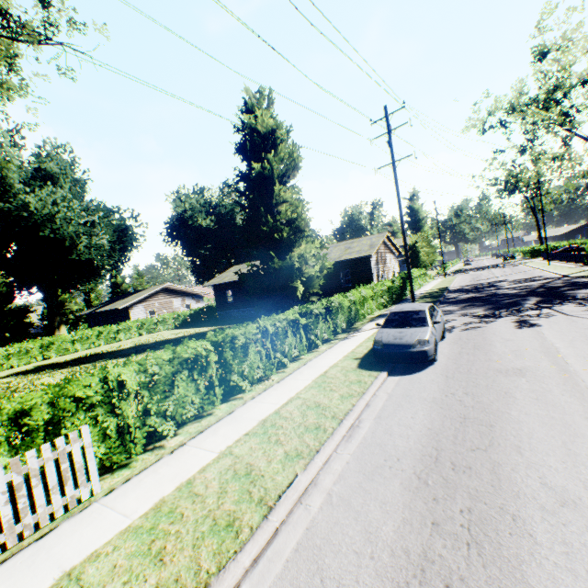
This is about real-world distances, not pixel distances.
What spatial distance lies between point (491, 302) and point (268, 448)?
59.5ft

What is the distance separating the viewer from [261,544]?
3.74 m

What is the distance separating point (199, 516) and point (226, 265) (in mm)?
56824

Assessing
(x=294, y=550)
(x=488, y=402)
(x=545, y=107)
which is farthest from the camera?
(x=545, y=107)

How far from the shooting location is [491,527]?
3514mm

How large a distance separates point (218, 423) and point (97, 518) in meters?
2.99

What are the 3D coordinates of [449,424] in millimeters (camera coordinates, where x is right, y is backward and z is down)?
(3077, -5809, 2587)

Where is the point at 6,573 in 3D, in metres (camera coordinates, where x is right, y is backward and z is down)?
(-3.78, -3.87, 3.68)

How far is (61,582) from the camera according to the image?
11.8ft

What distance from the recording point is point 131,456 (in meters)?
6.61

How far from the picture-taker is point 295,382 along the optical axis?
9.38 metres

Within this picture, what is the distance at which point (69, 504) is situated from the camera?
5.00 meters

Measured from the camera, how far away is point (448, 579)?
303 cm

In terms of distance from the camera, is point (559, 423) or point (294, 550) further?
point (559, 423)

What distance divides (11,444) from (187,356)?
138 inches

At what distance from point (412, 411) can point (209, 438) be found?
4.61 meters

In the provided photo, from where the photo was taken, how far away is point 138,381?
21.5 ft

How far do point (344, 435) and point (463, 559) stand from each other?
9.78ft

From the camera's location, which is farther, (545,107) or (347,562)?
(545,107)

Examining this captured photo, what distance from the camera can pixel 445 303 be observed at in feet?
69.3

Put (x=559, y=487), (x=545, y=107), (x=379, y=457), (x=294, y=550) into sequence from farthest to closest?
(x=545, y=107) → (x=379, y=457) → (x=559, y=487) → (x=294, y=550)

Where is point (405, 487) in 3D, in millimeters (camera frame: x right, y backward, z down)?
(1661, -4375, 2878)

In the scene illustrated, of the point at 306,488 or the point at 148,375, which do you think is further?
the point at 148,375
